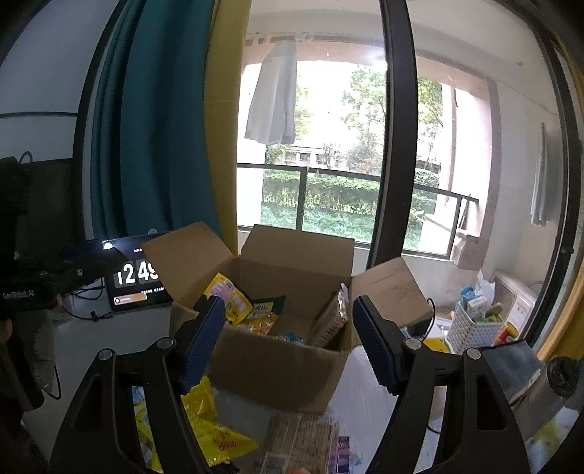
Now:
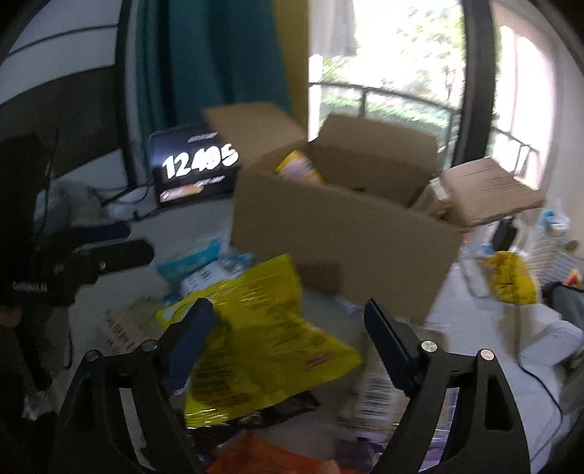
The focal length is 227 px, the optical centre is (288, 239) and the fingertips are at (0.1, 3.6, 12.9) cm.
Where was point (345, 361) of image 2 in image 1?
[245, 445]
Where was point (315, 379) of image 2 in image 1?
[228, 456]
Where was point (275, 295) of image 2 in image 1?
[197, 408]
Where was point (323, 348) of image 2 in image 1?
[228, 439]
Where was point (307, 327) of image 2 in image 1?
[216, 427]
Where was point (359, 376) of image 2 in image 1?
[260, 454]
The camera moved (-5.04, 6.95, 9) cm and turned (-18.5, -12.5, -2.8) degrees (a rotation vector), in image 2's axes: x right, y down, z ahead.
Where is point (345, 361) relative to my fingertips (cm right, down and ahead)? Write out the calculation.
In image 1: (245, 445)
Lens distortion: too large to triangulate
Depth ≈ 13.9 cm
Right of the camera ≈ 4.0 cm
Down from the camera ≈ 8.5 cm
Offset = (right, down, depth) - fingertips = (4.0, 8.5, 13.9) - (0.1, 3.6, 12.9) = (3.9, 4.9, 1.0) cm
Between the fingers? no
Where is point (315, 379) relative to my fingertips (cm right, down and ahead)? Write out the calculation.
In image 1: (228, 456)
Lens distortion: too large to triangulate
Depth ≈ 12.9 cm
Right of the camera ≈ 1.8 cm
Down from the camera ≈ 9.2 cm
Offset = (right, down, depth) - fingertips = (1.8, 9.2, 12.9) - (0.1, 3.6, 12.9) = (1.7, 5.6, 0.0) cm
Between the fingers? no
